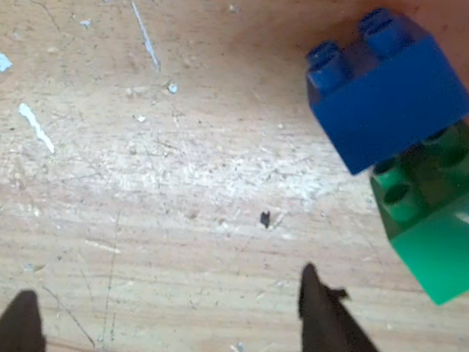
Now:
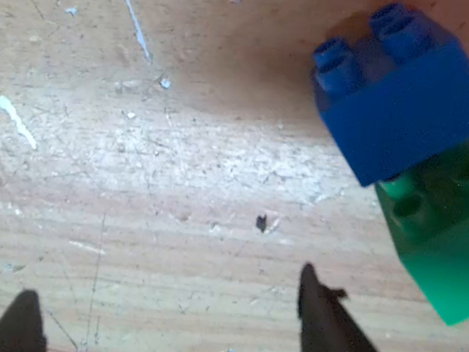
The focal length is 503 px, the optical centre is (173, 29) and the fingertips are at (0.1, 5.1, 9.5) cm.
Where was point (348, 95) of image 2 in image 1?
[336, 90]
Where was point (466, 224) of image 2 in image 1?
[449, 208]
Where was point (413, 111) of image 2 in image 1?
[395, 103]
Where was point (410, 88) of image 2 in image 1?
[392, 82]
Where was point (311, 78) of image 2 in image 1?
[305, 78]
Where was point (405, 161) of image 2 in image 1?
[391, 150]
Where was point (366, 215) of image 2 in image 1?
[364, 209]
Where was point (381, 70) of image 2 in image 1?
[366, 66]
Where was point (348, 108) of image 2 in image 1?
[336, 103]
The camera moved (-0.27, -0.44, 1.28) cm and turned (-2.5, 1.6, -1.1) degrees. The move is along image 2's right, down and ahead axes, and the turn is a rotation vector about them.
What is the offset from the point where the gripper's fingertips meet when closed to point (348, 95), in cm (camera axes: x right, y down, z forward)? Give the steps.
In image 1: (336, 90)
Lens distortion: small
Without the rotation = (336, 90) rotated by (2.5, -1.6, 1.1) degrees = (319, 70)
Disparity in x = 319 - 348 = -29 px
Pixels from centre = 319 - 173 = 146 px
Depth = (focal length * move right - pixels from centre * move ahead) / disparity = (503 * (-0.27) - 146 * 1.28) / (-29) = (-135.81 - 186.88) / (-29) = -322.69 / (-29) = 11.1 cm
Right of the camera = (x - centre x) * depth / focal length = (348 - 173) * 11.1 / 503 = 3.9 cm
Down from the camera = (y - centre y) * depth / focal length = (95 - 29) * 11.1 / 503 = 1.5 cm
Offset = (right, down, depth) - fingertips = (3.9, 1.5, 11.1) - (0.1, 5.1, 9.5) = (3.8, -3.6, 1.6) cm
If I closed now, would that point be between the fingertips? no
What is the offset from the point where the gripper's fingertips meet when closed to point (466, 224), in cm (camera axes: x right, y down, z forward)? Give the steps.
In image 1: (449, 208)
Lens distortion: small
Without the rotation = (449, 208) rotated by (2.5, -1.6, 1.1) degrees = (424, 186)
Disparity in x = 424 - 466 = -42 px
Pixels from centre = 424 - 173 = 251 px
Depth = (focal length * move right - pixels from centre * move ahead) / disparity = (503 * (-0.27) - 251 * 1.28) / (-42) = (-135.81 - 321.28) / (-42) = -457.09 / (-42) = 10.9 cm
Right of the camera: about 6.4 cm
Down from the camera: about 3.9 cm
Offset = (right, down, depth) - fingertips = (6.4, 3.9, 10.9) - (0.1, 5.1, 9.5) = (6.3, -1.2, 1.4) cm
If I closed now, would that point be between the fingertips? no
